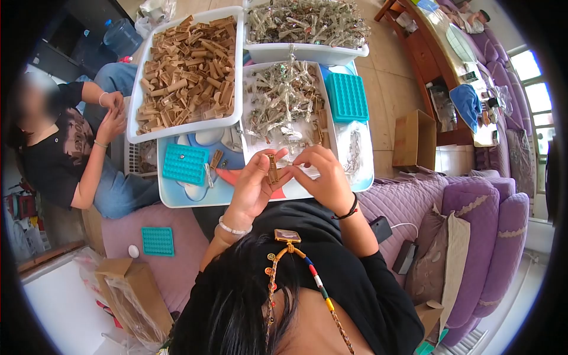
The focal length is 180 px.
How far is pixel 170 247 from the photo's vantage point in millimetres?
475

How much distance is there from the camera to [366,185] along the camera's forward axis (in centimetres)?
44.5

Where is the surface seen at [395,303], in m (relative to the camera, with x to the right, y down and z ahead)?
(0.159, 0.173, 0.176)

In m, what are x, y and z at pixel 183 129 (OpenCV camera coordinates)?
(-0.194, -0.099, 0.306)

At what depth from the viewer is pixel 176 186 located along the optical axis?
41.8 centimetres

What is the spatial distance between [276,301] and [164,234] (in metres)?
0.472

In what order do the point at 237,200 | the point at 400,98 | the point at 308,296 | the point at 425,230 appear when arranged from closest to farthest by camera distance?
the point at 308,296, the point at 237,200, the point at 425,230, the point at 400,98

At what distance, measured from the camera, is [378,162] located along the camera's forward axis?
1062 millimetres

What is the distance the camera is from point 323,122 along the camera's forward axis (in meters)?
0.430

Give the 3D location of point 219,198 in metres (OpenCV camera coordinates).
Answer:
(-0.159, 0.044, 0.431)

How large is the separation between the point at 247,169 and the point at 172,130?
0.180 metres

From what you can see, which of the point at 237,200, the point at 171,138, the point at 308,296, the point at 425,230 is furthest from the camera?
the point at 425,230

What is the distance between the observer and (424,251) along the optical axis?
49.7cm

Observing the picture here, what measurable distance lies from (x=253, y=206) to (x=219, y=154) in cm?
19.3

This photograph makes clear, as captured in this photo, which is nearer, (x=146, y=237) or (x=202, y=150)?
(x=202, y=150)

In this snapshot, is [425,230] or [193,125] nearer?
[193,125]

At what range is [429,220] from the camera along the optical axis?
53.1cm

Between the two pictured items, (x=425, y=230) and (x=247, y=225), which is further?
(x=425, y=230)

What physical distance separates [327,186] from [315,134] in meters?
0.214

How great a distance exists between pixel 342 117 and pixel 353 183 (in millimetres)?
163

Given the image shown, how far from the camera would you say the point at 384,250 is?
0.545 metres

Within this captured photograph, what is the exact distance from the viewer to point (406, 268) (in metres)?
0.517

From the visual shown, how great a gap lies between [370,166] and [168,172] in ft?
1.773
